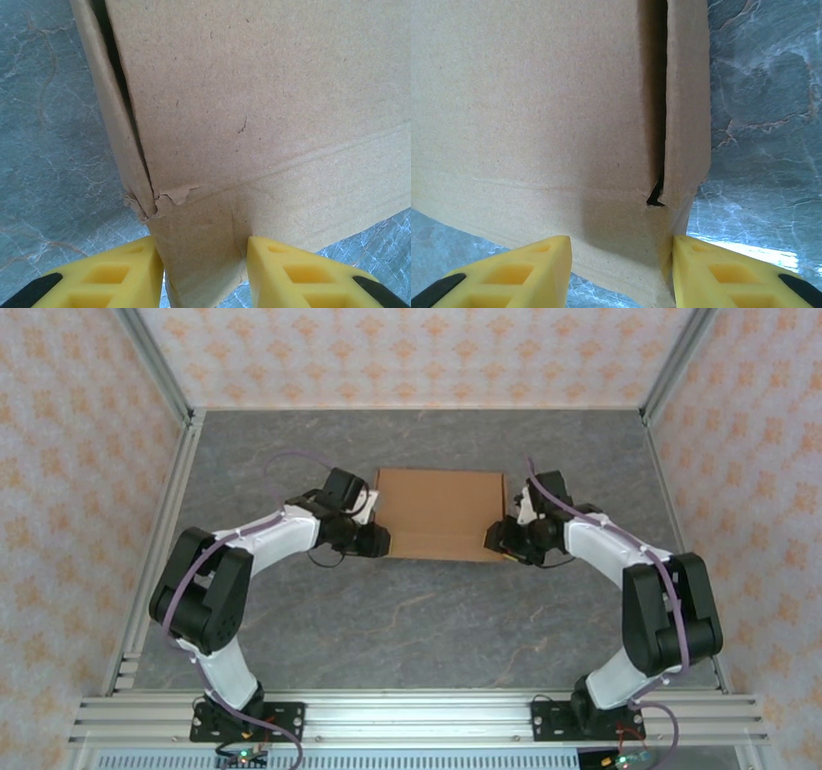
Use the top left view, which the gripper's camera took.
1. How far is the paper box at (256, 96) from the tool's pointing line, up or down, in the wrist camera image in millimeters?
53 mm up.
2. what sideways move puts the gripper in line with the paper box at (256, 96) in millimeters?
17 mm to the right.
